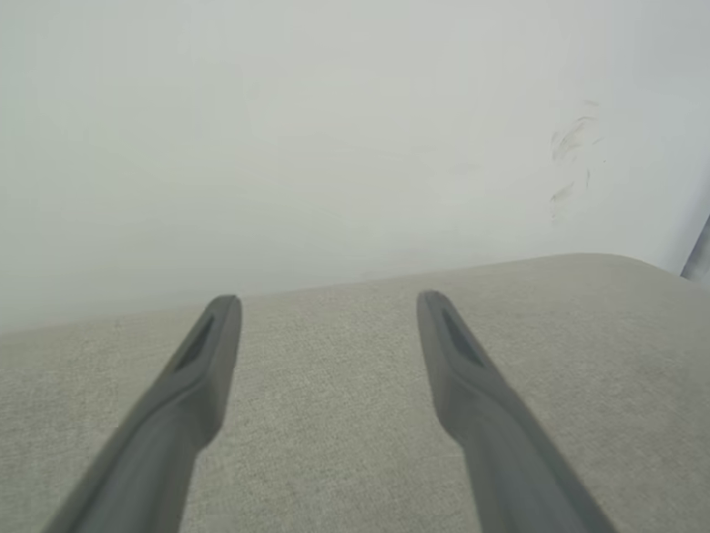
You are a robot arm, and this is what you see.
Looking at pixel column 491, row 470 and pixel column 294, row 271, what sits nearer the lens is pixel column 491, row 470.
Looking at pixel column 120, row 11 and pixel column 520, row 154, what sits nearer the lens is pixel column 120, row 11.
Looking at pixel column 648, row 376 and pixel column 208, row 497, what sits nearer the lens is pixel column 208, row 497.
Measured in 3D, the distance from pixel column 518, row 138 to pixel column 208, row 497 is 24.4 in.
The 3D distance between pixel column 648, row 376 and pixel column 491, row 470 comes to 13.0 in.
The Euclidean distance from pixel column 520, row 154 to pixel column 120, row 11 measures 21.1 in.
